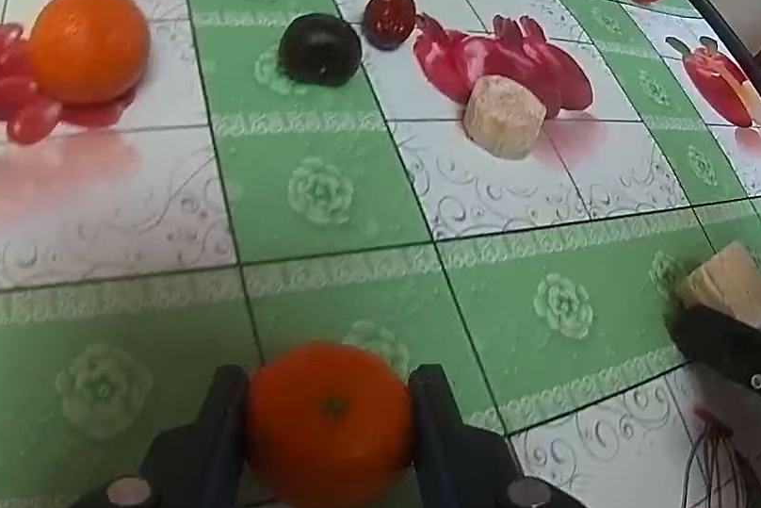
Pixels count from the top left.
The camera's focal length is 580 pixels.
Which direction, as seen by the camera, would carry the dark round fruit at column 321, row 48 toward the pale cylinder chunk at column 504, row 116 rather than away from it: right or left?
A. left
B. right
B
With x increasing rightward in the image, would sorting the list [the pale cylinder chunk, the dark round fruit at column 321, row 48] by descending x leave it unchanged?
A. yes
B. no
A
